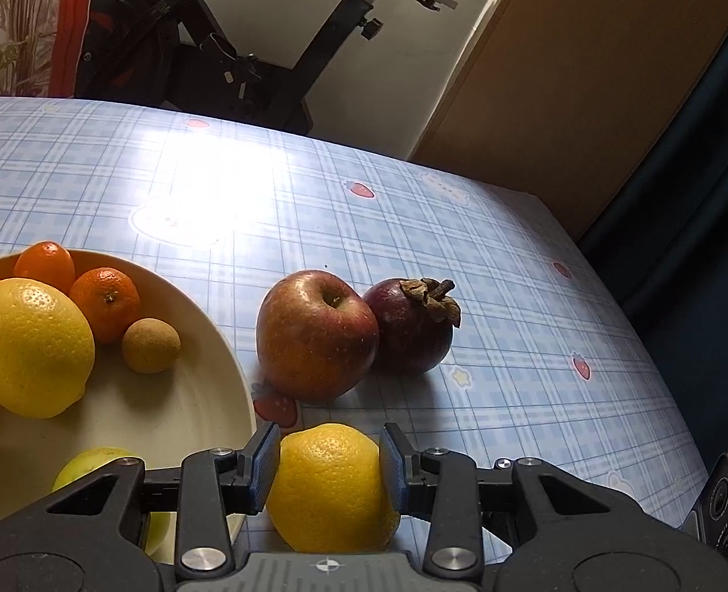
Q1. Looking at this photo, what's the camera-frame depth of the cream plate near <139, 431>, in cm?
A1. 17.1 cm.

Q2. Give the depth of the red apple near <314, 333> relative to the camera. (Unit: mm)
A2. 191 mm.

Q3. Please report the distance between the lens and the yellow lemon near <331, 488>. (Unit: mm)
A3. 129 mm.

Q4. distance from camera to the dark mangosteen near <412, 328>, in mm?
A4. 232 mm.

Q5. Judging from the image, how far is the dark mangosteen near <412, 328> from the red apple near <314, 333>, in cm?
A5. 6.4 cm.

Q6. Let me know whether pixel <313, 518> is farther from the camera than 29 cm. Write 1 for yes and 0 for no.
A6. 0

